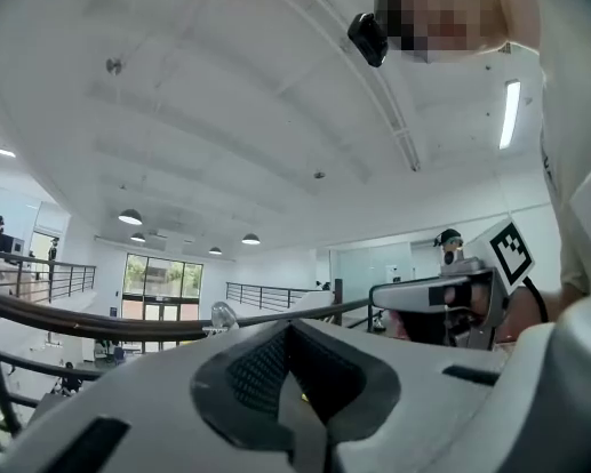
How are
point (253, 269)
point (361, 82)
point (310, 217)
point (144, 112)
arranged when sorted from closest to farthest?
1. point (361, 82)
2. point (144, 112)
3. point (310, 217)
4. point (253, 269)

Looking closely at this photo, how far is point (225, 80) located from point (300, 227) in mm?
4327

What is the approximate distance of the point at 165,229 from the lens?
19.626ft

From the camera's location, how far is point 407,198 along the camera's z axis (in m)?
3.454

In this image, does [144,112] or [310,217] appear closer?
[144,112]

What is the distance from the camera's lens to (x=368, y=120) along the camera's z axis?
8.283ft

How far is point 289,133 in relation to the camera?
2942 millimetres

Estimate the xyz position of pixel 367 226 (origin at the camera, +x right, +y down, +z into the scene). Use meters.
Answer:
(1.753, -0.236, 4.053)

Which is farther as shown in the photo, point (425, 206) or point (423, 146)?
point (425, 206)

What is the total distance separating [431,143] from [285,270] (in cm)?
523.8

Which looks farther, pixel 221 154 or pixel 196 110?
pixel 221 154

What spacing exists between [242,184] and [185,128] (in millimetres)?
2154

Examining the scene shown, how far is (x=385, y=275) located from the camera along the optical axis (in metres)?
5.235

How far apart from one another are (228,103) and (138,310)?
8.471 meters

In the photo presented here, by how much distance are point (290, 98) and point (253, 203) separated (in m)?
3.631

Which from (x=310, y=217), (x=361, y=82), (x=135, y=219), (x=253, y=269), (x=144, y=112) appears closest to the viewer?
(x=361, y=82)

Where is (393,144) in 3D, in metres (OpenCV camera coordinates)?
(1.948, -1.801, 2.934)

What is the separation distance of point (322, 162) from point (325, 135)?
33.29 inches

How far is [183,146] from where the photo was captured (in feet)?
9.919

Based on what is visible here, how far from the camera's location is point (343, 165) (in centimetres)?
349.8

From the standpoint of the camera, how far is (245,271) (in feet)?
23.078

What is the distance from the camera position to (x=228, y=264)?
7742 mm

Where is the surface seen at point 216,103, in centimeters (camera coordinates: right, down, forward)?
(-125.1, -217.8, 222.3)
